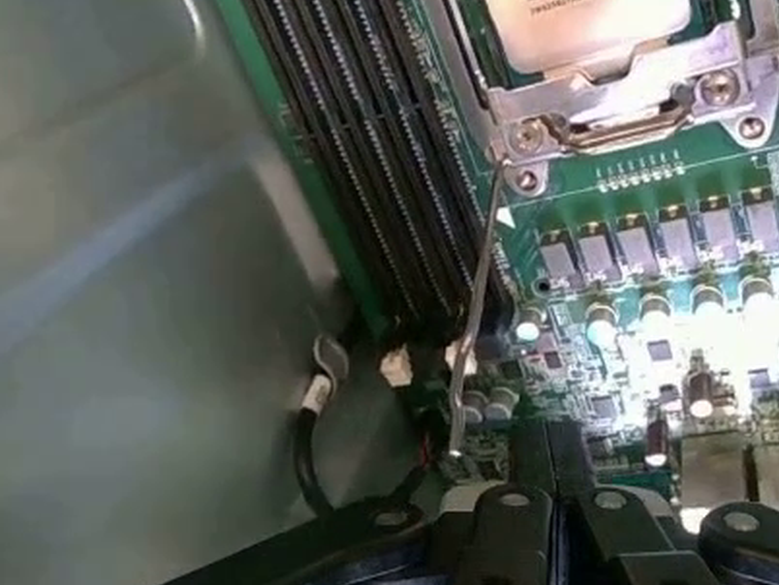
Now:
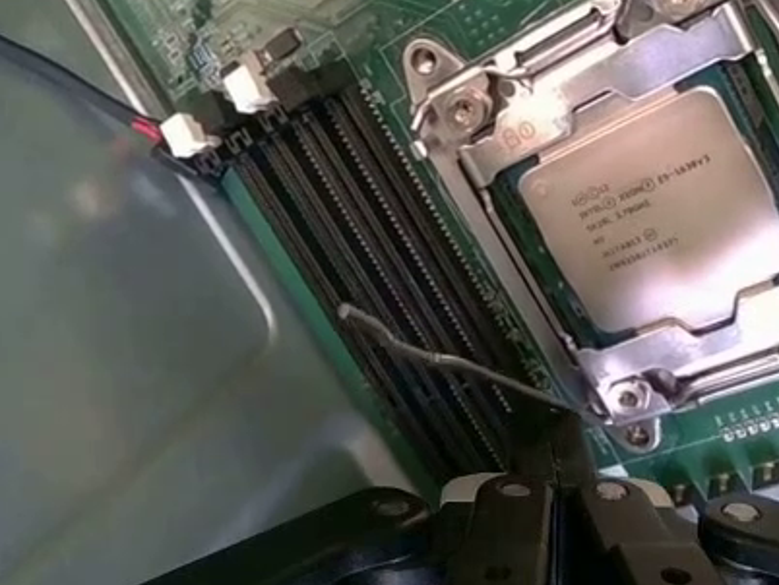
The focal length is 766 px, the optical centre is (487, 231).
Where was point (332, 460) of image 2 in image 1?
[236, 177]
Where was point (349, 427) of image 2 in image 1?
[259, 148]
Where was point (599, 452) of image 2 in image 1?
[490, 194]
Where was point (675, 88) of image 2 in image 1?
out of view
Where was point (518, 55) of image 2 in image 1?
out of view
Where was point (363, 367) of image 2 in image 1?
[284, 90]
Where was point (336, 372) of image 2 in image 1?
[255, 97]
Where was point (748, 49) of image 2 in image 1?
out of view
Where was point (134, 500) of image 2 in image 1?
[71, 145]
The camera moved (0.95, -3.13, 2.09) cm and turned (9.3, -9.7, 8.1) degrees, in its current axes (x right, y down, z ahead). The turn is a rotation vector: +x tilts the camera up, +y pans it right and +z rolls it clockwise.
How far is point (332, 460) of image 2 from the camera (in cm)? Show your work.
Same point in image 1: (236, 177)
Lens distortion: small
Corrected for the turn = (236, 177) rotated by (-9.3, 9.7, -8.1) degrees = (376, 327)
Disparity in y = 327 − 460 = -133 px
Pixels from centre = 327 − 231 = 96 px
Depth = (focal length × move down − pixels from centre × move ahead) / disparity = (766 × (-3.13) − 96 × 2.09) / (-133) = (-2397.58 − 200.64) / (-133) = -2598.22 / (-133) = 19.5 cm
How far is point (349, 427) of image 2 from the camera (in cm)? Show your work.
Same point in image 1: (259, 148)
Lens distortion: small
Corrected for the turn = (259, 148) rotated by (-9.3, 9.7, -8.1) degrees = (394, 296)
Disparity in y = 296 − 427 = -131 px
Pixels from centre = 296 − 231 = 65 px
Depth = (focal length × move down − pixels from centre × move ahead) / disparity = (766 × (-3.13) − 65 × 2.09) / (-131) = (-2397.58 − 135.85) / (-131) = -2533.43 / (-131) = 19.3 cm
